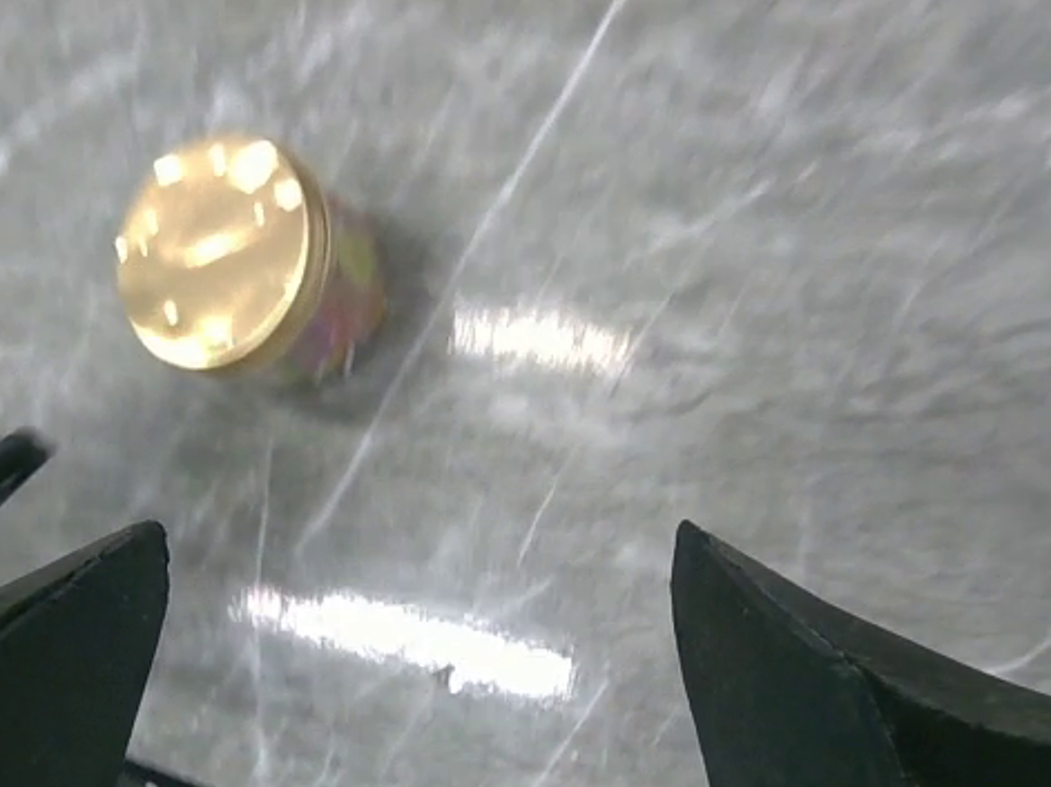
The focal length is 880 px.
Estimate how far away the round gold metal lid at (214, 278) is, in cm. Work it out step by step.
True size: about 8.2 cm
Edges: (214, 139), (214, 368)
Size in the image = 368 - 139 = 229 px
Distance = focal length * true size / size in the image = 880 * 8.2 / 229 = 31.5 cm
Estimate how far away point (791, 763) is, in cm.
9.6
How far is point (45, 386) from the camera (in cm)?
41.5
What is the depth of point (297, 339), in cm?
30.2
